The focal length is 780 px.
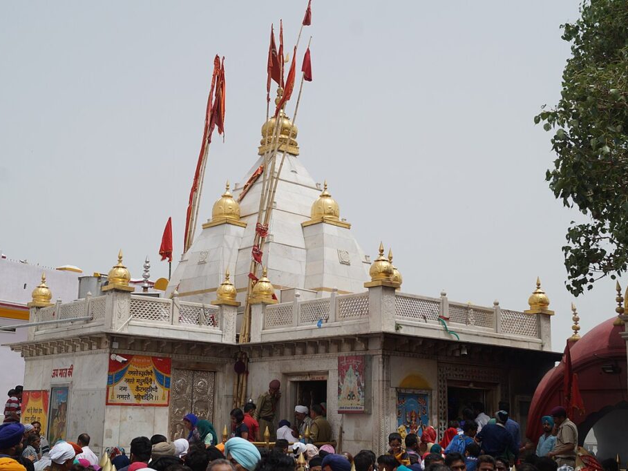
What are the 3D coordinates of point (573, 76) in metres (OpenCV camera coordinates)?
(4.59, -2.82, 13.92)

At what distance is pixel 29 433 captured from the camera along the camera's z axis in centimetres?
1238

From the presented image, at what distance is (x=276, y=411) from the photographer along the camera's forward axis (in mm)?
20833

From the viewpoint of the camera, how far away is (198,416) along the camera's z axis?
2126 cm

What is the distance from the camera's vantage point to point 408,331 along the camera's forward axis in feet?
61.1

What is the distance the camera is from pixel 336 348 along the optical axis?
19.5m

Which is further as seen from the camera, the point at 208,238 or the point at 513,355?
the point at 208,238

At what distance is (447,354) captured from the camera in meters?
19.9

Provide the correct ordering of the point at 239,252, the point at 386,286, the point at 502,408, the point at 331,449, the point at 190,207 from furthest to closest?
the point at 190,207 > the point at 239,252 > the point at 386,286 > the point at 502,408 > the point at 331,449

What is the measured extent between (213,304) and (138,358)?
283cm

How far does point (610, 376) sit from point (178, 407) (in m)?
11.2

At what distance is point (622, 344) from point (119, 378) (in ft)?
39.4

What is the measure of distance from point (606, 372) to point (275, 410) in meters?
8.82

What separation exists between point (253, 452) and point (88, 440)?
6.44 meters

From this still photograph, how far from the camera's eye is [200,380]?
21.8 meters

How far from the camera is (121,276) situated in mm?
20348

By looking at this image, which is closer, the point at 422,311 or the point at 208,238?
the point at 422,311

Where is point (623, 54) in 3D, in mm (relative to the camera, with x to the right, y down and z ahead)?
(5009, -2924, 12725)

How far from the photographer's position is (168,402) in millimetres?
20705

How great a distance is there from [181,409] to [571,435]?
1214 cm

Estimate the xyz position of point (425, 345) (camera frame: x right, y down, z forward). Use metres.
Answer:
(2.74, 2.71, 19.30)

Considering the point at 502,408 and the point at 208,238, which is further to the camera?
the point at 208,238

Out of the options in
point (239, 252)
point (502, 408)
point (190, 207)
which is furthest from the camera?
point (190, 207)
